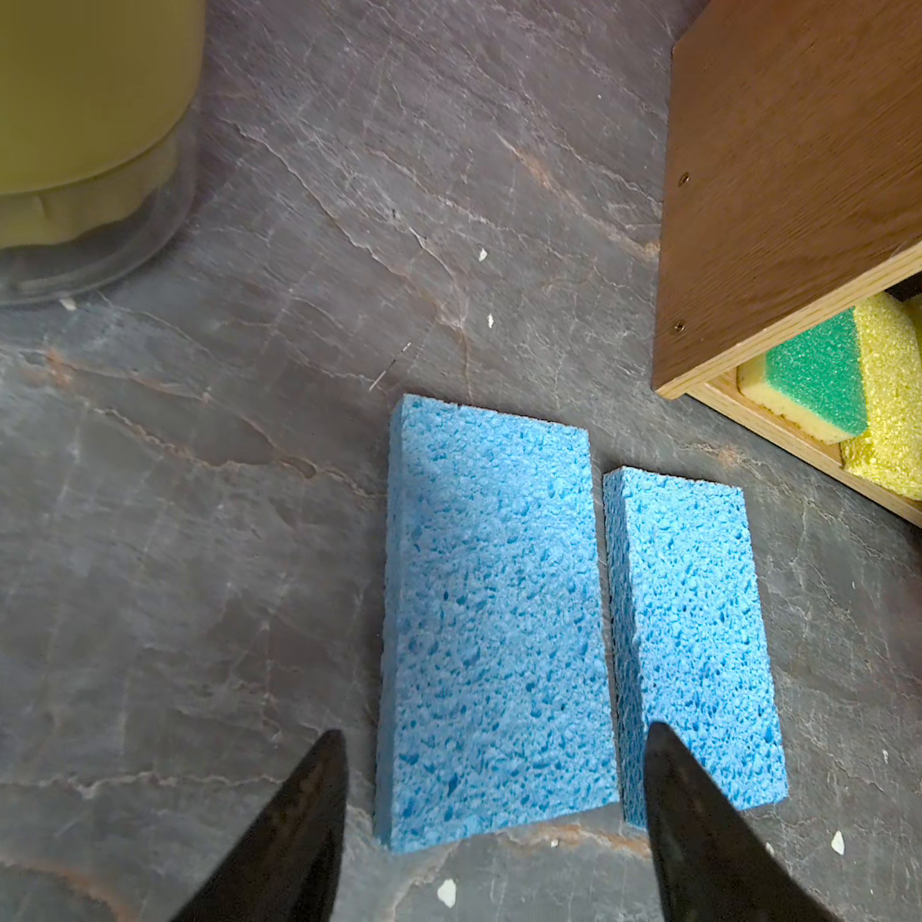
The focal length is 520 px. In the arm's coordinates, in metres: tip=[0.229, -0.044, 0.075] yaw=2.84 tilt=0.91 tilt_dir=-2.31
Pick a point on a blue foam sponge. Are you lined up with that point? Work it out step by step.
Blue foam sponge: pixel (489, 621)
Where the gripper would land if lowered vertically: (390, 724)
Gap right in the picture ≈ 0.030 m
Gap up in the picture ≈ 0.026 m
Picture right, in the arm's axes = (cos(yaw), sin(yaw)) = (cos(2.84), sin(2.84)) = (-0.955, 0.297)
Picture up, in the arm's axes = (-sin(yaw), cos(yaw)) = (-0.297, -0.955)
Move = gap right × picture right + gap up × picture up = 0.030 × (-0.955, 0.297) + 0.026 × (-0.297, -0.955) = (-0.036, -0.016) m
Target = tip + move = (0.229, -0.044) + (-0.036, -0.016) = (0.193, -0.060) m
Distance to move = √((-0.036)² + (-0.016)²) = 0.039 m
Lined up (within 0.02 m)? 0.039 ≥ 0.02, so no
